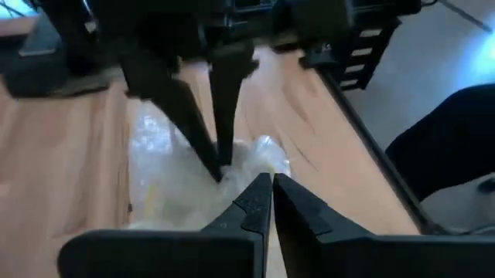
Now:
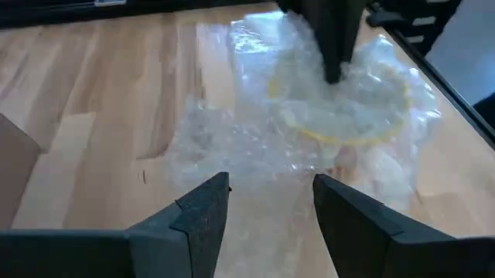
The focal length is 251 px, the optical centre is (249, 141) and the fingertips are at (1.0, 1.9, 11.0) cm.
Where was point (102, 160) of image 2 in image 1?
[13, 241]
